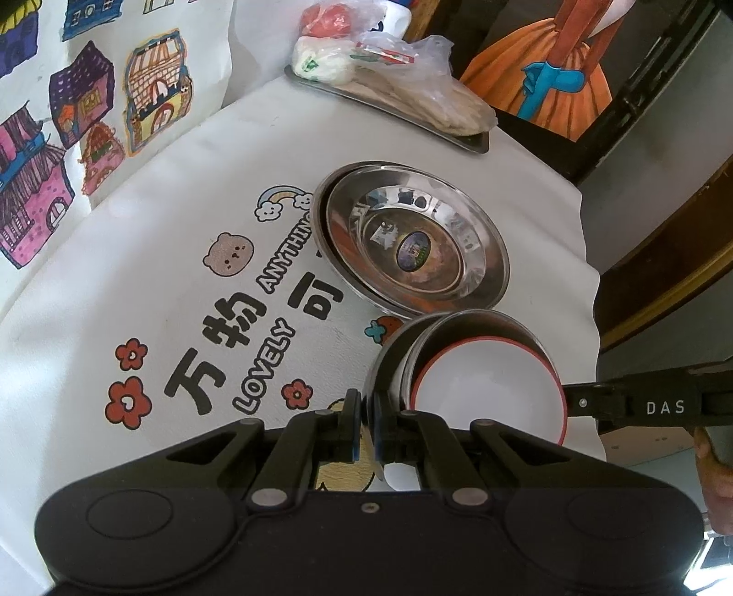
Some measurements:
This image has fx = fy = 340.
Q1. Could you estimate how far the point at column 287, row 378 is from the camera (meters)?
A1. 0.207

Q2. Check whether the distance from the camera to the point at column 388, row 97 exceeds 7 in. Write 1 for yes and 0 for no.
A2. 1

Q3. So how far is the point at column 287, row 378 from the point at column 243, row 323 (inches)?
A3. 1.8

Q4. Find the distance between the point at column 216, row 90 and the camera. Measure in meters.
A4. 0.274

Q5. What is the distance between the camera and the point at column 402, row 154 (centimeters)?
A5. 36.3

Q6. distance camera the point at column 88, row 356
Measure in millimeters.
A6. 163

